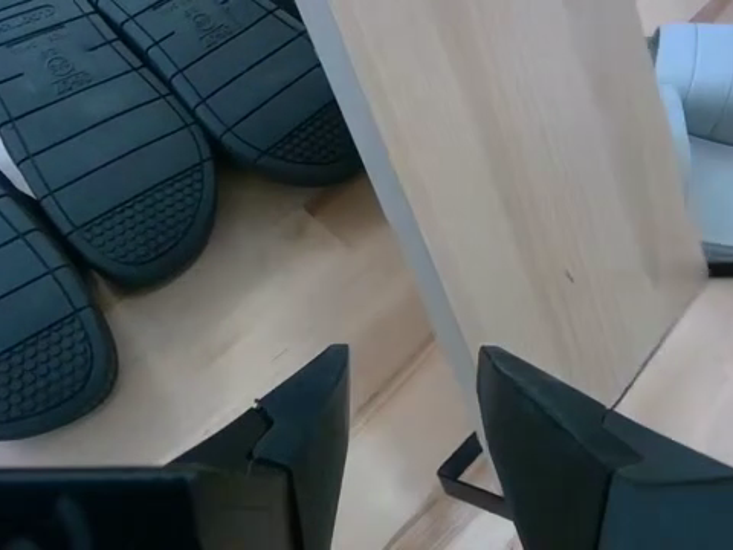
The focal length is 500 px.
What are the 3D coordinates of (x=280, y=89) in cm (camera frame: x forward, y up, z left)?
(30.5, 11.4, 5.3)

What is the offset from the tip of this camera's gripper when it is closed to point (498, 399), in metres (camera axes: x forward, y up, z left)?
(-0.018, -0.003, -0.013)

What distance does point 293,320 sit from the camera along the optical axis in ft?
0.956

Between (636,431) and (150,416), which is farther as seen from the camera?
(150,416)

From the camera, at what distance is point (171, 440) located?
0.849ft

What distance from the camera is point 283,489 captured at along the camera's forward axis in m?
0.056

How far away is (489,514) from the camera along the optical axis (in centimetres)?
25.1

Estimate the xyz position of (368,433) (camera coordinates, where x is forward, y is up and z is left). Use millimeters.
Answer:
(265, -85, -1)

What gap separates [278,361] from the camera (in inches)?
11.03

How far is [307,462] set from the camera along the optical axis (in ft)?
0.216

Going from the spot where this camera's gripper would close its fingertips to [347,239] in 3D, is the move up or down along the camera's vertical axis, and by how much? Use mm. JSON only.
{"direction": "up", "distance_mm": 43}

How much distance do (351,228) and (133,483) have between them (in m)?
0.290

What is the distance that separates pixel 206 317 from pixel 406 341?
4.64 inches

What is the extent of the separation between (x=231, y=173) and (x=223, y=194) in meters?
0.018

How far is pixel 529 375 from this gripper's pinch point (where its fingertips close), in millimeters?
28

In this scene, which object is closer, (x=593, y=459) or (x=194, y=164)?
(x=593, y=459)

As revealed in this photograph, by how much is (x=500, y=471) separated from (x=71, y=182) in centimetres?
26.0

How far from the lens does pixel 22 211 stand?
25.3 centimetres

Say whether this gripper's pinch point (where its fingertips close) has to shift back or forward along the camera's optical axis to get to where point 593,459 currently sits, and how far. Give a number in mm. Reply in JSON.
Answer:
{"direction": "back", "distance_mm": 49}

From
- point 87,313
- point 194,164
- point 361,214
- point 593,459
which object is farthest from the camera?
point 361,214

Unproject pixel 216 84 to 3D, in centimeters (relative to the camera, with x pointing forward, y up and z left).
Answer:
(29.5, 11.3, 9.0)

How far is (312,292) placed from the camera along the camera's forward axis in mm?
300

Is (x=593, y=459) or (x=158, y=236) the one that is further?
(x=158, y=236)

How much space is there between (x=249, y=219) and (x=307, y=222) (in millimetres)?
37

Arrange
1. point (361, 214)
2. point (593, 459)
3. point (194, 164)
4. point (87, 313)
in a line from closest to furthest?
point (593, 459) → point (87, 313) → point (194, 164) → point (361, 214)

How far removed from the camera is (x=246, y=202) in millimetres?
326

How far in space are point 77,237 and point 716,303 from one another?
15.10 inches
